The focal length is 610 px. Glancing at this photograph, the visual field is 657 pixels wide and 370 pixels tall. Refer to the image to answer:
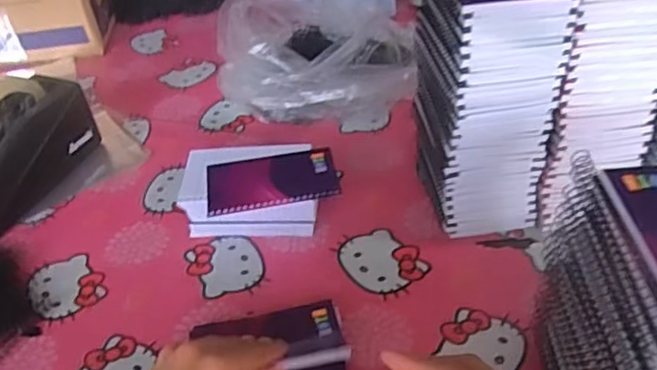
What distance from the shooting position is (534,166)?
57.5 centimetres

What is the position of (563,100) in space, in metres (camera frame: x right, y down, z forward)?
(0.205, -0.073, 0.536)

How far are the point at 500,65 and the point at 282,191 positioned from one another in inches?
9.16

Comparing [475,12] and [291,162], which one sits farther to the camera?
[291,162]

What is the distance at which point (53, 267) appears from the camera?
632mm

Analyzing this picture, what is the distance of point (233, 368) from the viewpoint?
0.435 m

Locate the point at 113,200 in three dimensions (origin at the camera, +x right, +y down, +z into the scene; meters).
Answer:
(-0.254, 0.018, 0.713)

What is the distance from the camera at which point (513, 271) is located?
58.4cm

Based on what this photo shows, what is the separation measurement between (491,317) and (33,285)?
0.450m

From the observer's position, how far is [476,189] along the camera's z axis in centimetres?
58.7

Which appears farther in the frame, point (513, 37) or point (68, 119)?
point (68, 119)

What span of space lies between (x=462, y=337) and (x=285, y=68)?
396 millimetres

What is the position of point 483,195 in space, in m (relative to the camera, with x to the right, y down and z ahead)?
(0.152, 0.011, 0.597)

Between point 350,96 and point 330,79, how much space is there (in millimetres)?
33

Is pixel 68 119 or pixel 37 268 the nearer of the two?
pixel 37 268

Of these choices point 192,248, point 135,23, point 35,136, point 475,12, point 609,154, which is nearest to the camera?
point 475,12

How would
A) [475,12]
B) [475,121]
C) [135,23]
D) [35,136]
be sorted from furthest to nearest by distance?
[135,23]
[35,136]
[475,121]
[475,12]

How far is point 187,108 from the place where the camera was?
0.858 meters

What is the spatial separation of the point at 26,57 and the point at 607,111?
0.884m

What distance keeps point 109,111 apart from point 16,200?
0.699 ft

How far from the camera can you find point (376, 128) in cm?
79.0

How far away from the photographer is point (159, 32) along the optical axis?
1042 mm

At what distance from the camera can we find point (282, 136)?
2.576ft
